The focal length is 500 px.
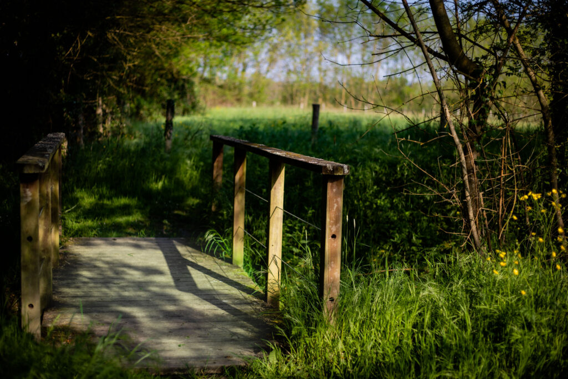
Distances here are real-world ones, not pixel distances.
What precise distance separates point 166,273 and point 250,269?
0.81 m

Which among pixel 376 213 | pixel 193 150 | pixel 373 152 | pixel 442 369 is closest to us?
pixel 442 369

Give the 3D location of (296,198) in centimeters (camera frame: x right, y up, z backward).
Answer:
(16, -11, -641)

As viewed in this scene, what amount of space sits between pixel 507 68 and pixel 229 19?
5900 millimetres

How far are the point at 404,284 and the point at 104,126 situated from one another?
279 inches

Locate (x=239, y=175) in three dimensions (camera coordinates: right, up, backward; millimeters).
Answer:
(-416, 131, -4730)

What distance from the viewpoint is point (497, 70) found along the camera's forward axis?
4348 mm

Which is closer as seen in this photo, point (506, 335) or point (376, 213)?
point (506, 335)

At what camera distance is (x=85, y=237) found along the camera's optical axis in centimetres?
551

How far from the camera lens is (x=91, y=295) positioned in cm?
383

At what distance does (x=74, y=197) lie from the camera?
6.99 m

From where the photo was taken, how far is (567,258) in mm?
4250

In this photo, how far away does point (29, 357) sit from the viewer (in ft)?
8.27

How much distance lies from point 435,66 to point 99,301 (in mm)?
3633

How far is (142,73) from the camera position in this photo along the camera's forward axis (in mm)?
12211

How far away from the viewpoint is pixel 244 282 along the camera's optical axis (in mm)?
4297

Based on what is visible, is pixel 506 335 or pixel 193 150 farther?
pixel 193 150

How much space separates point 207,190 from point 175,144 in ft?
8.79

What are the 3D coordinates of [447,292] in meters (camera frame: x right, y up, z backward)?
(1.06, -0.66, -3.23)

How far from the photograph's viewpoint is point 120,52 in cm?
894

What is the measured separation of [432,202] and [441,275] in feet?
8.00

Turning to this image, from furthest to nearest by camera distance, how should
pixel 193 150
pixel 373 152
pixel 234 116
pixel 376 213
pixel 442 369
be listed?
pixel 234 116 > pixel 193 150 > pixel 373 152 > pixel 376 213 > pixel 442 369
